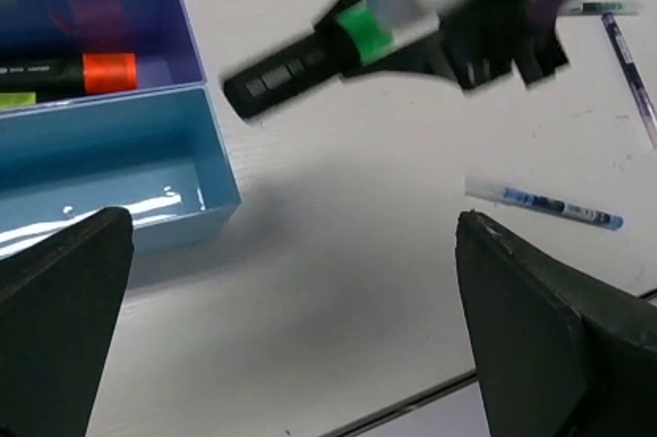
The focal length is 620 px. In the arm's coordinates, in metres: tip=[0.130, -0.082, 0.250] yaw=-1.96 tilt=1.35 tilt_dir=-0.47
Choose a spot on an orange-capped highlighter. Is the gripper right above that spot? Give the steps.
Orange-capped highlighter: at (49, 71)
Where the gripper would land: (159, 353)
Error right in the image: about -0.088 m
Error up in the image: about 0.161 m
Image right, in the arm's axes = (cos(yaw), sin(yaw)) = (cos(-1.96), sin(-1.96)) = (-0.379, -0.925)
Image up, in the arm's axes = (-sin(yaw), cos(yaw)) = (0.925, -0.379)
Move = error right * image right + error up * image up = -0.088 * (-0.379, -0.925) + 0.161 * (0.925, -0.379) = (0.182, 0.020) m
New position = tip + move = (0.130, -0.082) + (0.182, 0.020) = (0.312, -0.062) m
Length of the move = sqrt(0.182^2 + 0.020^2) = 0.183 m
Lined up (within 0.02 m)? 0.183 >= 0.02, so no
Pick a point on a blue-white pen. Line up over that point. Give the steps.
Blue-white pen: at (544, 202)
Where the gripper would land: (159, 353)
Error right in the image: about 0.279 m
Error up in the image: about 0.128 m
Image right, in the arm's axes = (cos(yaw), sin(yaw)) = (cos(-1.96), sin(-1.96)) = (-0.379, -0.925)
Image up, in the arm's axes = (-sin(yaw), cos(yaw)) = (0.925, -0.379)
Move = error right * image right + error up * image up = 0.279 * (-0.379, -0.925) + 0.128 * (0.925, -0.379) = (0.013, -0.307) m
New position = tip + move = (0.130, -0.082) + (0.013, -0.307) = (0.143, -0.389) m
Length of the move = sqrt(0.013^2 + (-0.307)^2) = 0.307 m
Lined up already (within 0.02 m)? 0.307 >= 0.02, so no
